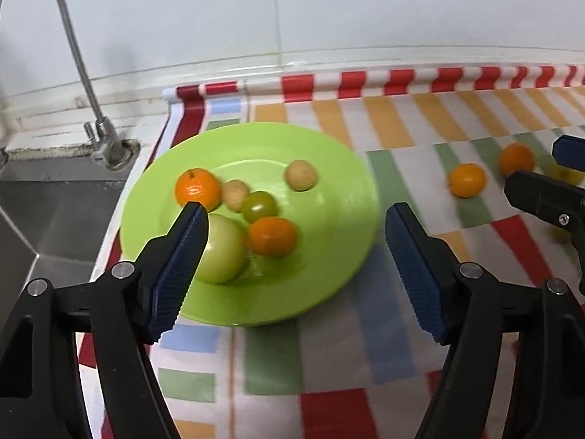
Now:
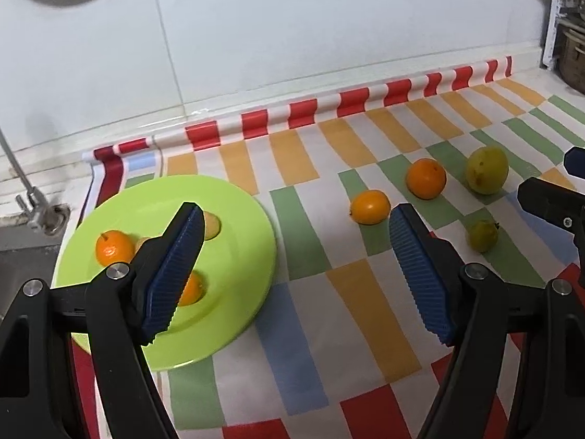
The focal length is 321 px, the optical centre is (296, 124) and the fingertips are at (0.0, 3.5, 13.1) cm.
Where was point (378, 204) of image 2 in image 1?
[477, 178]
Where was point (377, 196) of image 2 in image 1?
[476, 170]
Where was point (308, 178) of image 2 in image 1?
[405, 145]
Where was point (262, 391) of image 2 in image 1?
[350, 356]
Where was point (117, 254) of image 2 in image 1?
[203, 194]
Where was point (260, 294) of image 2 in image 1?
[359, 254]
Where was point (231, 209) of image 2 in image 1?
[330, 163]
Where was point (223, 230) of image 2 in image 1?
[320, 184]
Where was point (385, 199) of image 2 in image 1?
[483, 174]
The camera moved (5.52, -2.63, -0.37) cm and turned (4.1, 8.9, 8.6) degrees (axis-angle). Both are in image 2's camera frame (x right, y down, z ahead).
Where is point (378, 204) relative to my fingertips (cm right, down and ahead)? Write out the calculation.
In image 1: (477, 178)
Lens distortion: too large to triangulate
Depth by eye ≈ 27.9 cm
Right of the camera ≈ 7.5 cm
Down from the camera ≈ 7.2 cm
From the fingertips = (right, down, depth) - fingertips = (7.5, 7.2, 27.9) - (0.0, 3.5, 13.1) = (7.5, 3.7, 14.8) cm
Between the fingers? no
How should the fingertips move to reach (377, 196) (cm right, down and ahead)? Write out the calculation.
In image 1: (476, 170)
Lens distortion: too large to triangulate
Depth by eye ≈ 28.3 cm
Right of the camera ≈ 7.5 cm
Down from the camera ≈ 6.6 cm
From the fingertips = (right, down, depth) - fingertips = (7.5, 6.6, 28.3) - (0.0, 3.5, 13.1) = (7.5, 3.1, 15.2) cm
Between the fingers? no
